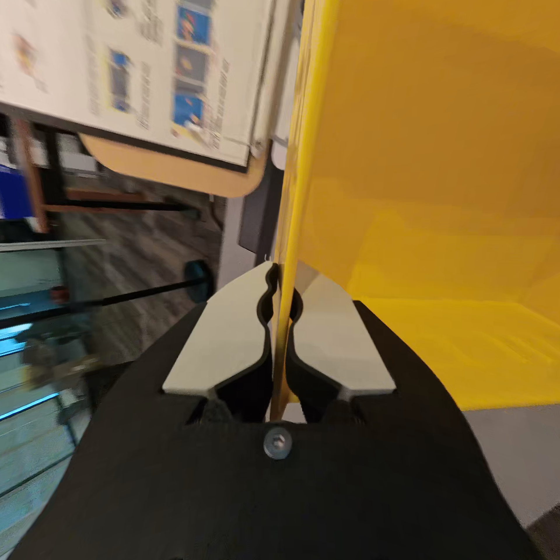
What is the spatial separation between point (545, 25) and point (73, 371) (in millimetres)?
6720

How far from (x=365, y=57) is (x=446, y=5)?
43 mm

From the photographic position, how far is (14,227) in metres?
4.48

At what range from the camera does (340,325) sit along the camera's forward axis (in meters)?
0.08

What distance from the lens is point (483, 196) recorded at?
6.65 inches

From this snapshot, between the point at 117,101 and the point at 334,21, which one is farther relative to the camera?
the point at 117,101

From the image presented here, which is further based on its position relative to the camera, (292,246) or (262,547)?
(292,246)

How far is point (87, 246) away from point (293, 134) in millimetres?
5468

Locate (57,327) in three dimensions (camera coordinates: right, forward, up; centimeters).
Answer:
(-446.3, 470.8, -94.4)

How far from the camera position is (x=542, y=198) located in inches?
6.73

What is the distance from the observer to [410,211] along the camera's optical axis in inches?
6.70

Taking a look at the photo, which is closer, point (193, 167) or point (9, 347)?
point (193, 167)

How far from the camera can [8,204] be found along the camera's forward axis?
106.0 cm

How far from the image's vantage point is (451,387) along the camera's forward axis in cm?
14.1

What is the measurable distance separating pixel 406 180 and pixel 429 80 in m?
0.05

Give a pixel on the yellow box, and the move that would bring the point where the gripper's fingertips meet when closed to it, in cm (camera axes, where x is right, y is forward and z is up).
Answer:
(424,181), offset (9.9, 1.9, 5.7)

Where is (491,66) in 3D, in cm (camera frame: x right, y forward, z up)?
(12.3, 13.6, 12.4)

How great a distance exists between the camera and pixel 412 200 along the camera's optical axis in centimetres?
16.7
